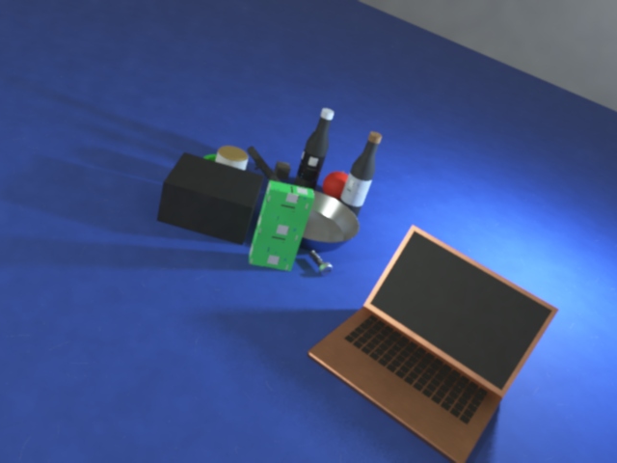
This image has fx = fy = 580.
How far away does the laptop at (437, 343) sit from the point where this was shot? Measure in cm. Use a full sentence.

Looking through the camera, the laptop at (437, 343) is about 114.7 cm away.

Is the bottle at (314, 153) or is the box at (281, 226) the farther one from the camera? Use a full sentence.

Of the bottle at (314, 153) and the box at (281, 226), the one with the larger depth is the bottle.

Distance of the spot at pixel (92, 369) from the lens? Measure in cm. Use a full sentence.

The image puts the spot at pixel (92, 369) at a depth of 89.7 cm.

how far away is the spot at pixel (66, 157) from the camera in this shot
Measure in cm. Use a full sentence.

In this image, the depth of the spot at pixel (66, 157) is roughly 139.2 cm.

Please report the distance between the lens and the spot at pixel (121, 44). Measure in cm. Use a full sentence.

The camera sees the spot at pixel (121, 44) at a depth of 216.3 cm.

